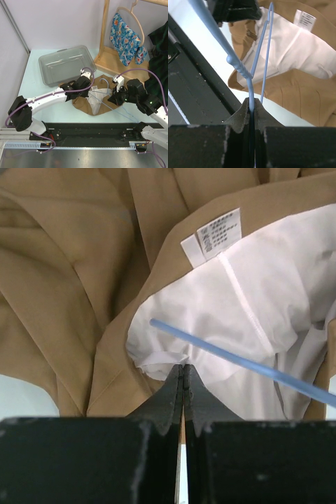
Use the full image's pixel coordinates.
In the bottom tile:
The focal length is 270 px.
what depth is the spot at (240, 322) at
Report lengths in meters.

0.219 m

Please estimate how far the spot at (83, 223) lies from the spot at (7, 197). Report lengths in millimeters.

56 mm

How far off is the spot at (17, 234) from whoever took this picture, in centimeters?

21.2 cm

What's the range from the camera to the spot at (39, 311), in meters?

0.201 m

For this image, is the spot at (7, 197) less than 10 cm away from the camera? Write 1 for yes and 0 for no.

0

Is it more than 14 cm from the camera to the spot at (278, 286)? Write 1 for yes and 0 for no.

1

